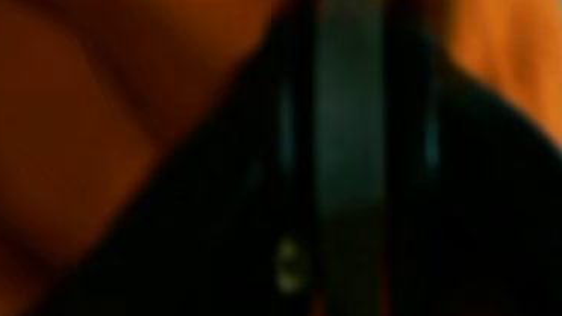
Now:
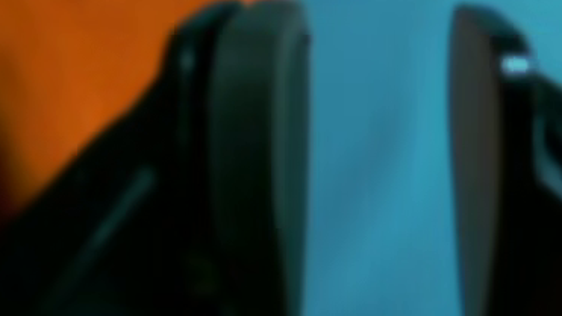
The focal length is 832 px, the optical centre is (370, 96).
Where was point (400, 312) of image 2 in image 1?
hidden
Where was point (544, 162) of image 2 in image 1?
on the gripper
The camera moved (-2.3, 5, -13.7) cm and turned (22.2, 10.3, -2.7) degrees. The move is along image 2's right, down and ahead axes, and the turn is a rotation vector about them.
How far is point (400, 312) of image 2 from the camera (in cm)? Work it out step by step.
Match in image 1: hidden, so can't triangulate
Depth by eye: about 30.4 cm
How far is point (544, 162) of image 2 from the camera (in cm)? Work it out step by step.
Match in image 1: it moves with the camera, so can't triangulate
Depth by eye: about 8.5 cm
